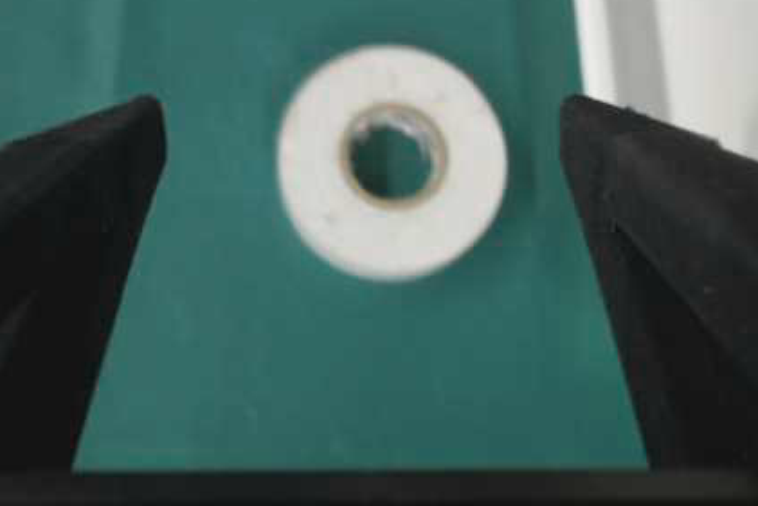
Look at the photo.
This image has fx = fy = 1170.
Prompt: Range to the white tape seen at <391, 161> in millimeters? A rough figure will do. Say it as you would aloud.
Response: Three hundred ninety-six millimetres

Prompt: will need to grip the white tape seen at <391, 161>, how wide is it
Report lengths in millimeters. A rough figure will do. Say it as you would aloud.
Response: Seventy-four millimetres

